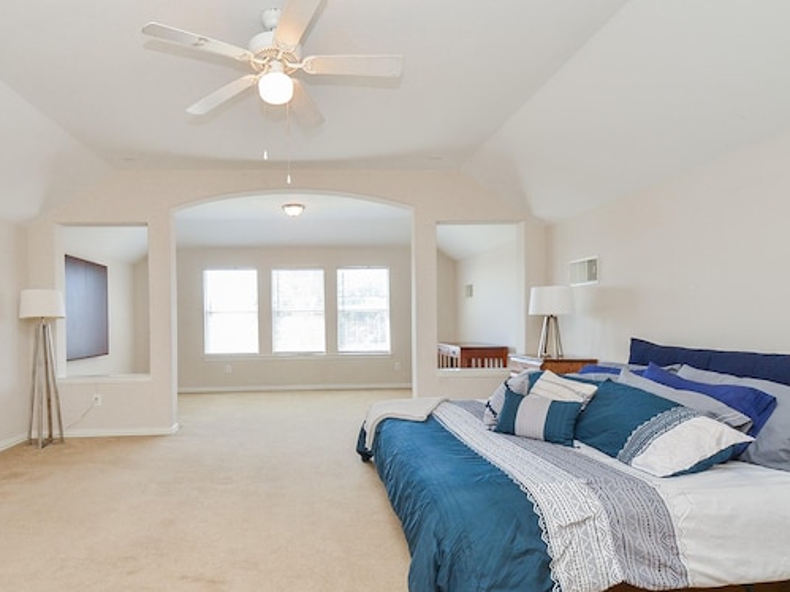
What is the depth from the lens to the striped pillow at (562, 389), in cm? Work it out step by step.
Edges: (534, 381), (593, 395)
Actual span parallel to the image plane ~ 32.8 cm
Span in the image = sqrt((593 - 534)**2 + (395 - 381)**2) = 61 px
Focal length ~ 530 px
Depth = focal length * actual span / span in the image = 530 * 32.8 / 61 = 285.0 cm
